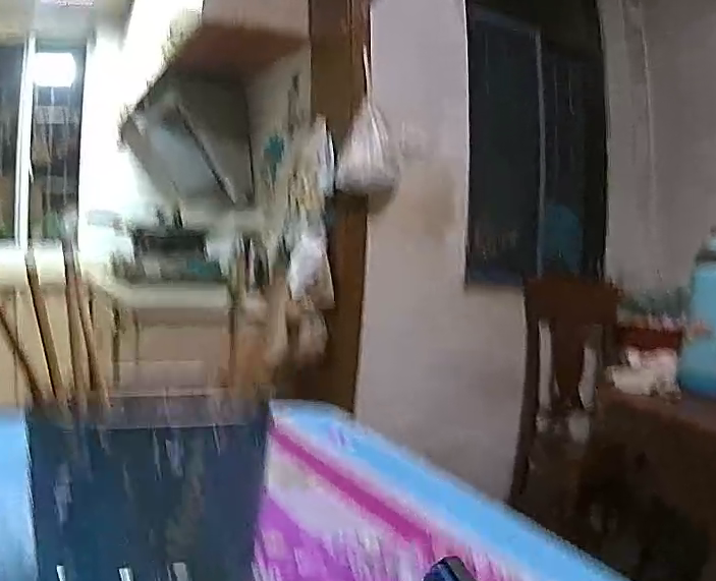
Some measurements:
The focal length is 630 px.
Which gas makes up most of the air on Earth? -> nitrogen
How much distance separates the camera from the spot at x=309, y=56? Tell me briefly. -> Close to 1.96 metres.
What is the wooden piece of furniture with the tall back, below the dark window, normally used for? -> sitting on
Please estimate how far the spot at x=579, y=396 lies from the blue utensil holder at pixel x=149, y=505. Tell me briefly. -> About 1.99 metres.
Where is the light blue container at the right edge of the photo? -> The light blue container is on the brown table.
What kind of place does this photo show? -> inside a home
